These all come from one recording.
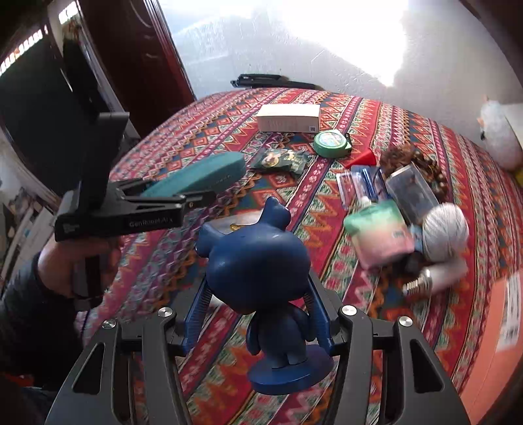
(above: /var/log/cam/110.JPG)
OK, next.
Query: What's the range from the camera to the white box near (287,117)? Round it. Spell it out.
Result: Thirty-two centimetres.
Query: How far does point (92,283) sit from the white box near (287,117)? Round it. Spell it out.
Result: Thirty-seven centimetres.
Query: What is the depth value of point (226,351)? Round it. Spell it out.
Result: Seventeen centimetres.
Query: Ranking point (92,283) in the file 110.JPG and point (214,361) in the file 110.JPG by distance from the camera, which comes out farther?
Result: Point (214,361) in the file 110.JPG.
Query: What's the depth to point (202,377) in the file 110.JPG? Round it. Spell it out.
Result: Fifteen centimetres.
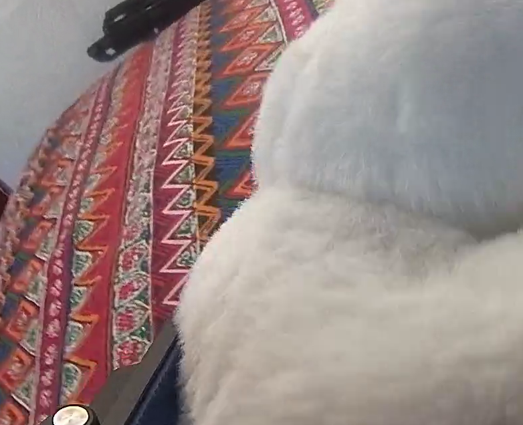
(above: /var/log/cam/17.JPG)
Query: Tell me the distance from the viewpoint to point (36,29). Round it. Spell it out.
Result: Fifty-three centimetres.
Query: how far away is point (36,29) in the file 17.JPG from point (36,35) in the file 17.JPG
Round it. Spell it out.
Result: One centimetre.
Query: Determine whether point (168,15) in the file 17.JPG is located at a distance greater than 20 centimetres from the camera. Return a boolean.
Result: True
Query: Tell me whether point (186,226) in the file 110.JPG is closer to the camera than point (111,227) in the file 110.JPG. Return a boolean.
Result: False
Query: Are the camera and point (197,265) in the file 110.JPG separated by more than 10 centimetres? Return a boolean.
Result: True
